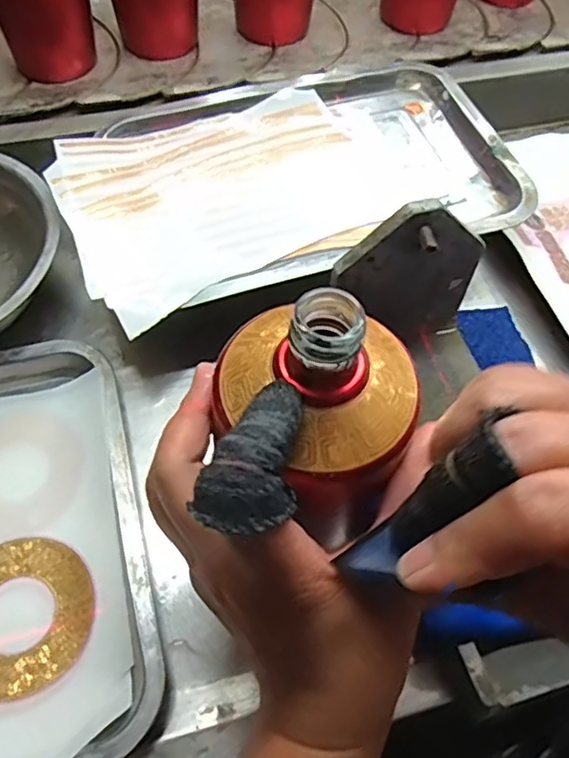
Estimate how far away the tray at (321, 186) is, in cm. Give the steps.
Edge pixels: (77, 251), (492, 127)
True size ≈ 33.7 cm
Size in pixels = √((492 − 77)² + (251 − 127)²) = 433 px
Focal length ≈ 610 px
Distance from the camera = focal length × true size / size in pixels = 610 × 33.7 / 433 = 47.5 cm
